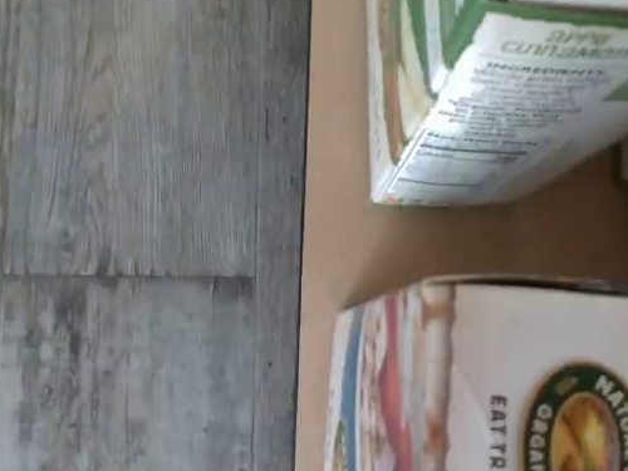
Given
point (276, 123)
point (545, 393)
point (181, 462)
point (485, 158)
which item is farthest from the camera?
point (276, 123)

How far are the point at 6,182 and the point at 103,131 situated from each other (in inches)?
2.26

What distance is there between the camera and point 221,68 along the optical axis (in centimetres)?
42.6

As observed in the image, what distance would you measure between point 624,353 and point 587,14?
60 millimetres

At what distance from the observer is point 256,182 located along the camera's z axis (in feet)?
1.363

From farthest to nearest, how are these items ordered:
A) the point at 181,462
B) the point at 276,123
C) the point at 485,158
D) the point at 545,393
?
1. the point at 276,123
2. the point at 181,462
3. the point at 485,158
4. the point at 545,393

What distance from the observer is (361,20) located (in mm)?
343

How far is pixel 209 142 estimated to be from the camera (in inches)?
16.51

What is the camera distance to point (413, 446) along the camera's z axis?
136 millimetres

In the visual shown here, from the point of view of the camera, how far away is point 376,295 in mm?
326

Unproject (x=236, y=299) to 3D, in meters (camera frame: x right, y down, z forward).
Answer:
(-0.041, 0.034, 0.406)

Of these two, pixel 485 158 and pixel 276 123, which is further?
pixel 276 123

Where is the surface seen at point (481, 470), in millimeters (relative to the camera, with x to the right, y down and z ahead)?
(27, 38, 120)

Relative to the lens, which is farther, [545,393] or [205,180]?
[205,180]

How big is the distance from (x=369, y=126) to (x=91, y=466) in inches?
8.94

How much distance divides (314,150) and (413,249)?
0.204 feet

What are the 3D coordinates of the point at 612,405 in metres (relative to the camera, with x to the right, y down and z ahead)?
(0.049, 0.028, 0.122)

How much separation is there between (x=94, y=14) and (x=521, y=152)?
29.0 centimetres

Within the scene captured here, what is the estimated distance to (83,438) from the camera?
39.6 cm

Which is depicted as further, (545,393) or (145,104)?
(145,104)

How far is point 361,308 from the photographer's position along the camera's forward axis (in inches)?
8.88

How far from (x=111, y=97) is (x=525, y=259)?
24.0cm

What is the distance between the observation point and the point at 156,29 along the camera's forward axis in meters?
0.430
